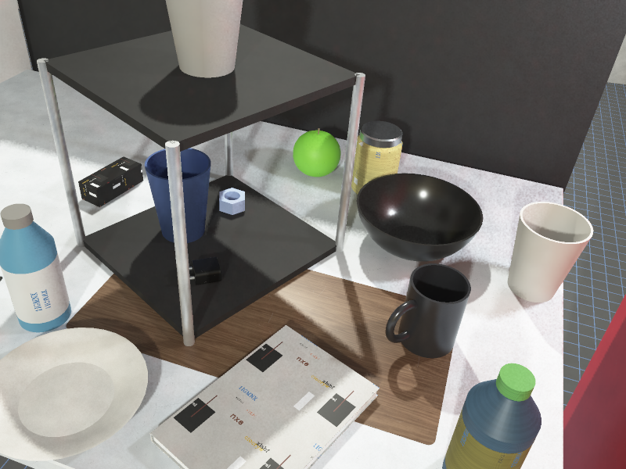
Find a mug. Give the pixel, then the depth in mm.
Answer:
[427,316], 676 mm

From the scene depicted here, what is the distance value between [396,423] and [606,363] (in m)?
0.70

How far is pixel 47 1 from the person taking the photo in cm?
121.9

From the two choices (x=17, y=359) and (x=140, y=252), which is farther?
(x=140, y=252)

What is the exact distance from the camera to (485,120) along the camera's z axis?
3.488ft

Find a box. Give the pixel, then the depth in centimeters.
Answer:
(110, 181), 90.9 centimeters

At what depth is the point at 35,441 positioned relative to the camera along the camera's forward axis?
0.58 m

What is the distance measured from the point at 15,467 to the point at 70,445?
3.302ft

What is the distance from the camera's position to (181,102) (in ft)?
2.02

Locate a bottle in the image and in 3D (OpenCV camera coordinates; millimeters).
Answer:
[32,271], at (-307, 41, 651)

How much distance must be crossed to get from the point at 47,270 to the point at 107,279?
12.6 cm

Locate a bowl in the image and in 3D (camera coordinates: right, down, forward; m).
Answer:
[418, 216], at (0.164, -0.029, 0.929)

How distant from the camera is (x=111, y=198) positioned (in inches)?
36.38

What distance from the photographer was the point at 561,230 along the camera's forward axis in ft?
2.64

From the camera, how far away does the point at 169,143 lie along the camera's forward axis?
0.55 m

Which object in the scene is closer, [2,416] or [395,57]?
[2,416]

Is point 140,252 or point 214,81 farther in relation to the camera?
point 140,252

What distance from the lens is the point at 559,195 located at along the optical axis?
1.03 meters

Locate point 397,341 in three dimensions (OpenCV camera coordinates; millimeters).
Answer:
(100, 125, 698)

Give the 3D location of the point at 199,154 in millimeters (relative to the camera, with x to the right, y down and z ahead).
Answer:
(-157, -111, 821)

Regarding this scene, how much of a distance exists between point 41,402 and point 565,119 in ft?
2.95
